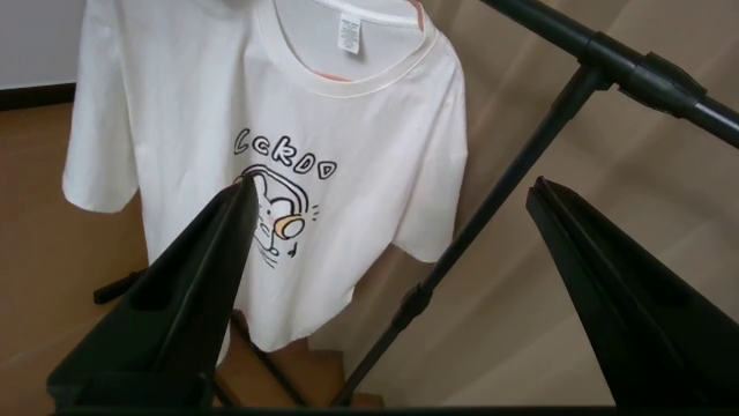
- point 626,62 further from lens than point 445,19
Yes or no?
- No.
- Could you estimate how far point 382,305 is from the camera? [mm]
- About 1034 mm.
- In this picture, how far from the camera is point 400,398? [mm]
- About 1137 mm.
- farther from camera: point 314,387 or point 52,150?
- Point 52,150.
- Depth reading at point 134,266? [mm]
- About 1394 mm.
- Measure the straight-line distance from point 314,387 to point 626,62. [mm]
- About 1267 mm.
